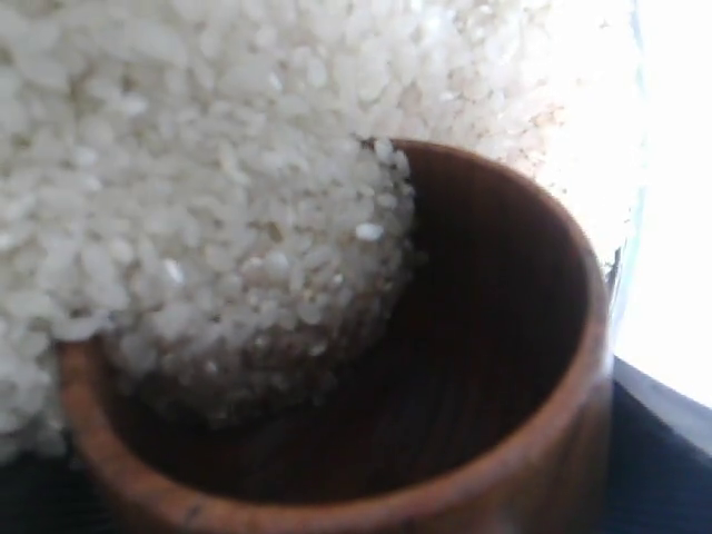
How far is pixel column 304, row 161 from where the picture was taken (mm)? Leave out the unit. 95
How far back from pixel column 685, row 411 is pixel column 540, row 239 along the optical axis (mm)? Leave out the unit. 22
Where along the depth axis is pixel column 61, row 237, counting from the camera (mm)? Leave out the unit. 76
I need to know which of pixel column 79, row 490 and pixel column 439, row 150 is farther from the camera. pixel column 439, row 150
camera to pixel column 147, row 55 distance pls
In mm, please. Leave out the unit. 75
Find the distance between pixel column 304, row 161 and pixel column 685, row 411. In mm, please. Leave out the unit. 69
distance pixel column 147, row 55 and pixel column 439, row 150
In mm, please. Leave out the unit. 55
